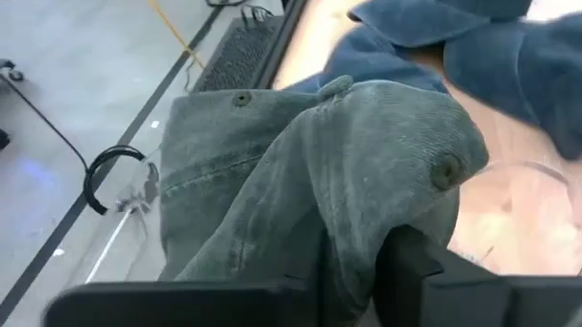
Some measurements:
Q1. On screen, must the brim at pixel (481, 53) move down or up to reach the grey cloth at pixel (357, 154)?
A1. Down.

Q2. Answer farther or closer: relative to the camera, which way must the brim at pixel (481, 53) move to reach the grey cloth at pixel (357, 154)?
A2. Closer.

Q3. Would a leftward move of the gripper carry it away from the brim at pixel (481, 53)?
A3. Yes.

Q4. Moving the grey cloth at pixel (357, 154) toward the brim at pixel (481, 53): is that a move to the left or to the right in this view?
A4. Right.

